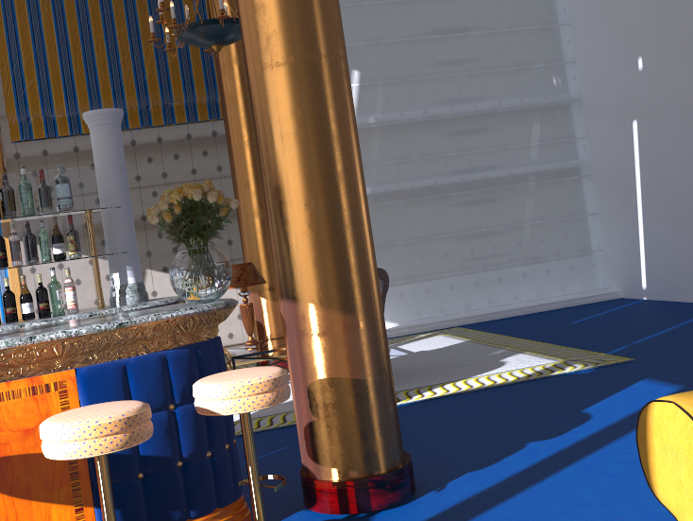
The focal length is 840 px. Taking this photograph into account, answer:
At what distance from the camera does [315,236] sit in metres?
3.85

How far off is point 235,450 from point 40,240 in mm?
1628

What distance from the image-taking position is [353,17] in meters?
10.3

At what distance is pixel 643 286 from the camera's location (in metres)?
10.4

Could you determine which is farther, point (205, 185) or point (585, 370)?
point (585, 370)

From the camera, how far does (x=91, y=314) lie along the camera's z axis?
4423 millimetres

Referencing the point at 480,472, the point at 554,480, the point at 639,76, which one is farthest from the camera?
the point at 639,76

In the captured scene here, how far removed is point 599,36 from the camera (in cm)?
1045

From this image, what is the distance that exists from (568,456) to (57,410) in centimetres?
256

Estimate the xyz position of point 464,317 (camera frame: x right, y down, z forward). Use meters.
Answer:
(1.43, 0.69, 10.34)

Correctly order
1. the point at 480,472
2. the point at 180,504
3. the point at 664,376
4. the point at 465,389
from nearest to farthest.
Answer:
1. the point at 180,504
2. the point at 480,472
3. the point at 664,376
4. the point at 465,389

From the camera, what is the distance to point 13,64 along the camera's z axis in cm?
931

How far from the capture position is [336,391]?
12.7ft

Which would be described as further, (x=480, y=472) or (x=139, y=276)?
(x=139, y=276)

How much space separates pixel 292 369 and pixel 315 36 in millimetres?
1569

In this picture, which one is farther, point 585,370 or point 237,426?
point 585,370

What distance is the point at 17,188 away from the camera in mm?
4563

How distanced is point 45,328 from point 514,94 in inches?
330

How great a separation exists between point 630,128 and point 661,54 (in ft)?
3.42

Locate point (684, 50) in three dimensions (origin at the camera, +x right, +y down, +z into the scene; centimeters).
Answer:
(359, -223, 898)

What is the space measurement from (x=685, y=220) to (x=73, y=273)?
280 inches

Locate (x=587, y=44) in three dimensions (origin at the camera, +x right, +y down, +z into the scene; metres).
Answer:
(3.07, -2.74, 10.71)

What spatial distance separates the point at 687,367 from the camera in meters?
6.16
